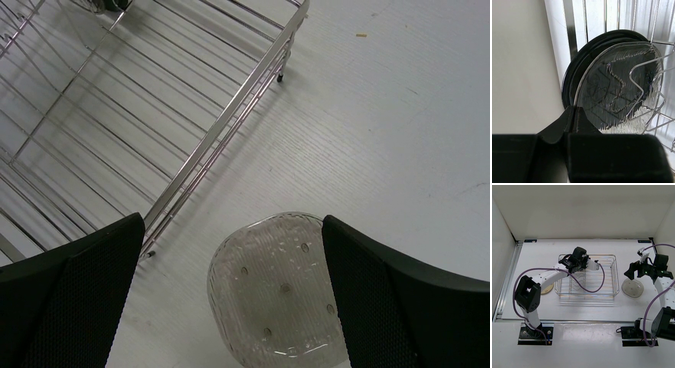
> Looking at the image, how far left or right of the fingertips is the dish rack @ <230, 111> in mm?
left by 5 mm
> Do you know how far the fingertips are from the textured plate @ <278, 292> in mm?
177 mm
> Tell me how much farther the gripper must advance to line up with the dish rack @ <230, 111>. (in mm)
105 mm
